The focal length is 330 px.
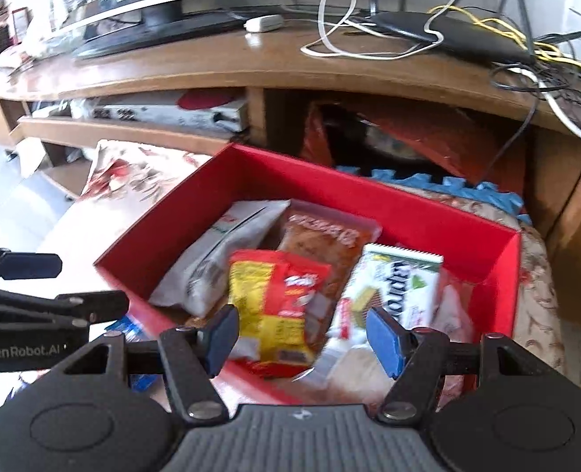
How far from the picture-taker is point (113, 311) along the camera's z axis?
0.567 ft

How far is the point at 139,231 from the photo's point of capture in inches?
9.94

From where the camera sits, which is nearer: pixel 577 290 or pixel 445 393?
pixel 445 393

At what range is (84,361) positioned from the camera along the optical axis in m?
0.069

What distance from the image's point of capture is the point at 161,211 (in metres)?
0.269

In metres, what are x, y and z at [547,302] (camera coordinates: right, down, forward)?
(0.241, 0.063, 0.237)

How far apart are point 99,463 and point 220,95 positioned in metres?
0.450

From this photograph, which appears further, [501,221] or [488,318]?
[501,221]

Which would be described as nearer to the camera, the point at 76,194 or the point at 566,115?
the point at 566,115

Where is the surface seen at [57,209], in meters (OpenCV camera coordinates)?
(-0.719, -0.081, 0.831)

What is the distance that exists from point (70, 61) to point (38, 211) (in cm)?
53.1

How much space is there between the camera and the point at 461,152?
14.63 inches

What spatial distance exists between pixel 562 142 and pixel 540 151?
0.077 metres

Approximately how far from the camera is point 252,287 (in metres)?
0.234

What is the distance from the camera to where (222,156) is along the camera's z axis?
314 millimetres

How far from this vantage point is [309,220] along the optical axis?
0.954 feet

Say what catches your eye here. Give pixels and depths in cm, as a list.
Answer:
- wooden TV stand (254, 66): 32.4 cm
- red-and-yellow packet (274, 305): 22.5 cm
- green wafer pack (395, 287): 20.5 cm

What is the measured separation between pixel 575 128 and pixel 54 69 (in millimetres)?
965
